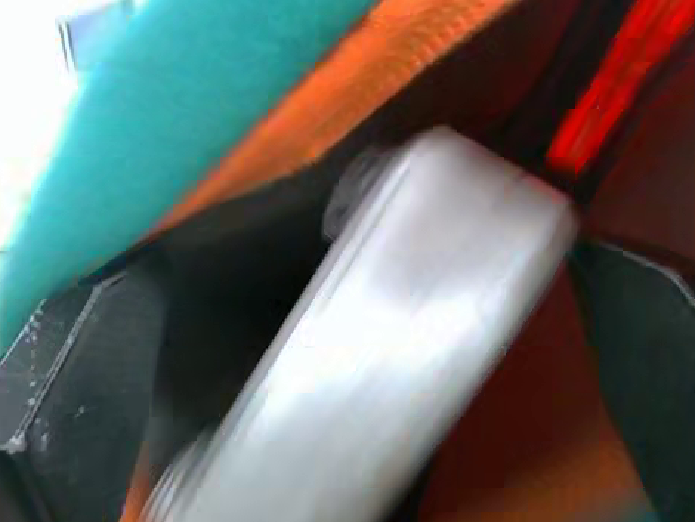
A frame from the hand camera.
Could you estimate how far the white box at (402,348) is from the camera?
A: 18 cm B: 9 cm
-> B
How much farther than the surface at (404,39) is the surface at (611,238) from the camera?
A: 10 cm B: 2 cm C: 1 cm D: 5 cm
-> B
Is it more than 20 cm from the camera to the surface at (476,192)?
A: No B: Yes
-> A
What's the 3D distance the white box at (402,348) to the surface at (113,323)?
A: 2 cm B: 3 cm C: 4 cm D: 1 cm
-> C
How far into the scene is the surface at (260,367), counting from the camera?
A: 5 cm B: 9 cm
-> B
